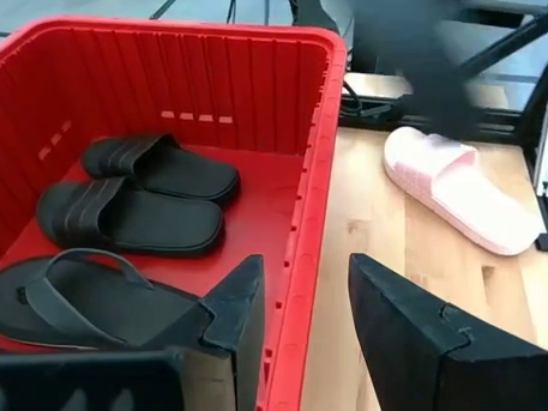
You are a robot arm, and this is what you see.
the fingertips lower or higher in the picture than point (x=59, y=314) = higher
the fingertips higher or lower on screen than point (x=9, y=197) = lower
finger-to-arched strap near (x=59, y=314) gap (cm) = 39
